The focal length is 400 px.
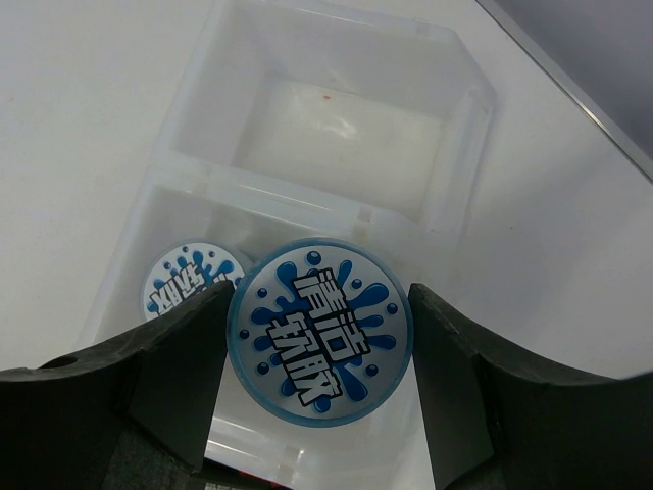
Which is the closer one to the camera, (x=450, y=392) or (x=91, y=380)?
(x=91, y=380)

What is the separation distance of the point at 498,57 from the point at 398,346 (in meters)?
0.262

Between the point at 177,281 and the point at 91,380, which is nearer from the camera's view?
the point at 91,380

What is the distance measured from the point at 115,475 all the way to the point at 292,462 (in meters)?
0.129

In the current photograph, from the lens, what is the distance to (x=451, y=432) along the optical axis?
92 millimetres

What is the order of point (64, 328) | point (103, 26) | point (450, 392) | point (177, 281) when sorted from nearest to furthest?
point (450, 392), point (177, 281), point (64, 328), point (103, 26)

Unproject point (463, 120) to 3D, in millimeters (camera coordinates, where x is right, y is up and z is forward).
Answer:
(80, 75, 249)

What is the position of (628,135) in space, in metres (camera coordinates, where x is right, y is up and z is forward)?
(0.214, 0.078, 0.289)

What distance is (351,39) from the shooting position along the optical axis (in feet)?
0.789

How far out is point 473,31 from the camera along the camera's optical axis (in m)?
0.304

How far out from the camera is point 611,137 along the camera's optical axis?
28.5cm

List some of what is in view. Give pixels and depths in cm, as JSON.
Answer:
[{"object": "translucent tray", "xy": [460, 60], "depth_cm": 23.1}, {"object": "blue-and-white disc", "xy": [320, 338], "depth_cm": 13.0}]

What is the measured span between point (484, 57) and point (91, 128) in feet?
1.018

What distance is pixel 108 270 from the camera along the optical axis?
212 mm

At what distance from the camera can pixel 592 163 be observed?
0.917 ft

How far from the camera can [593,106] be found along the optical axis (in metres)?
0.294

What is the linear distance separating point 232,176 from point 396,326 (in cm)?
12.8

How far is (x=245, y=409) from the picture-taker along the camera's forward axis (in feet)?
0.643
